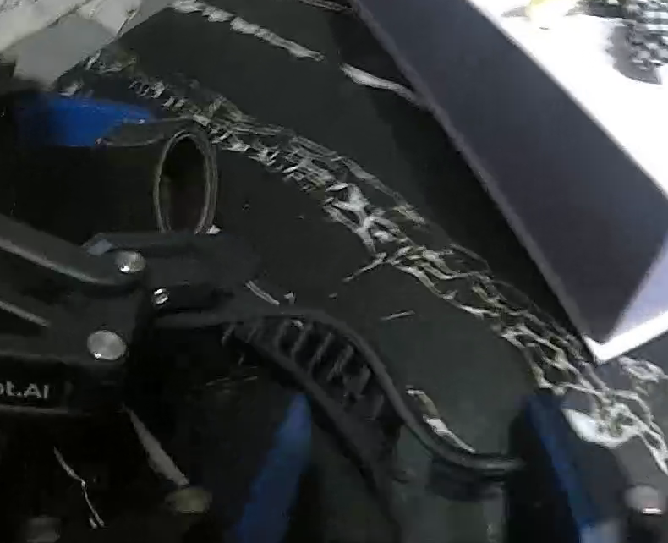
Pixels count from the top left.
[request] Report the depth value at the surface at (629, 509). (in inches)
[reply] I'd estimate 2.8 inches.
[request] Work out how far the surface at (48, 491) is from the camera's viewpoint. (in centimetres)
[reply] Depth: 12.6 centimetres.
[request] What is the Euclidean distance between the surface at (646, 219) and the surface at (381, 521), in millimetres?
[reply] About 90 millimetres, straight-line.
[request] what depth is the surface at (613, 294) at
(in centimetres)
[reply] Looks like 11.1 centimetres.
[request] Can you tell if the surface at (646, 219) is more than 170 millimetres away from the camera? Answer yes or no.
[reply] no
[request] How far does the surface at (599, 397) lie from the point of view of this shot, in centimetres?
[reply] Maybe 12.1 centimetres.
